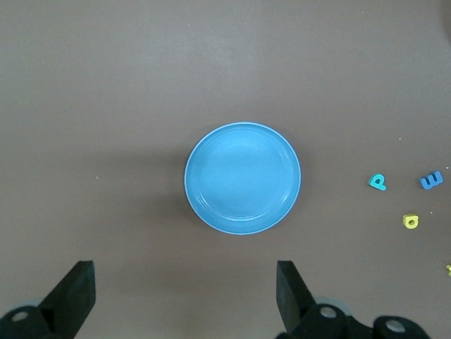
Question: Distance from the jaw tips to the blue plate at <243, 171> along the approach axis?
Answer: 374 mm

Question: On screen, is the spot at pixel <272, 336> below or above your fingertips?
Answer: below

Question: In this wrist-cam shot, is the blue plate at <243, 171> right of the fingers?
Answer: yes

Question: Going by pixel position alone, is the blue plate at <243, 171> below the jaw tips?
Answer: no

